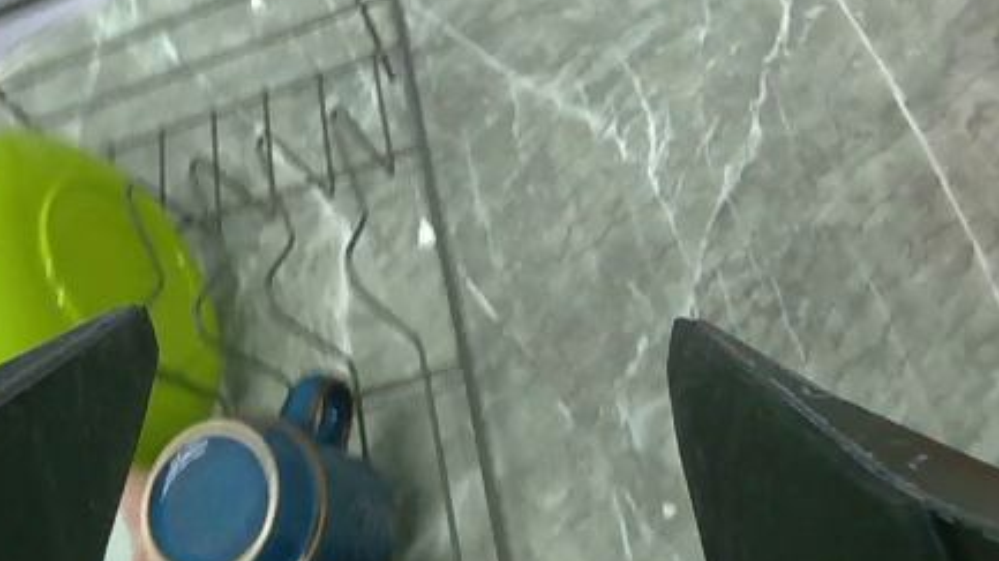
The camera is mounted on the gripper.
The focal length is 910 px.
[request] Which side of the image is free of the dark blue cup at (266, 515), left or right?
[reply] Right
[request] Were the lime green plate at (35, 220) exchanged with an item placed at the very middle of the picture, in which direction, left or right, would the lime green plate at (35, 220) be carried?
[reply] Right
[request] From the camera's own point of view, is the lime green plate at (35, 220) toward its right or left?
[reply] Left
